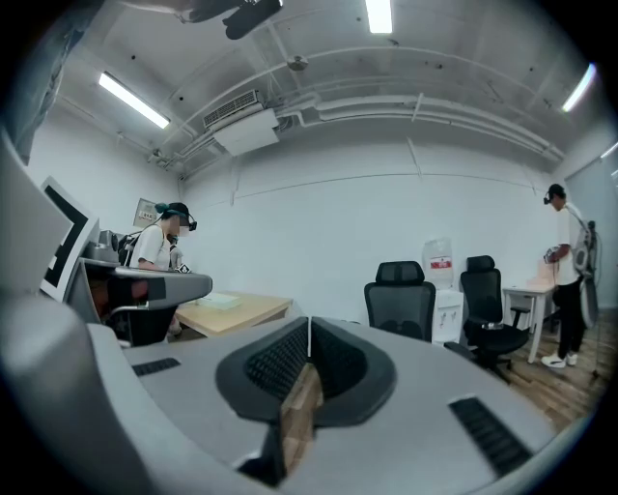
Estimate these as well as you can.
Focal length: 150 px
From the look of it, point (315, 313) is 1.4 m from the camera.
From the lens, point (295, 285) is about 1.5 m away.
The depth of point (311, 185) is 1.7 m.
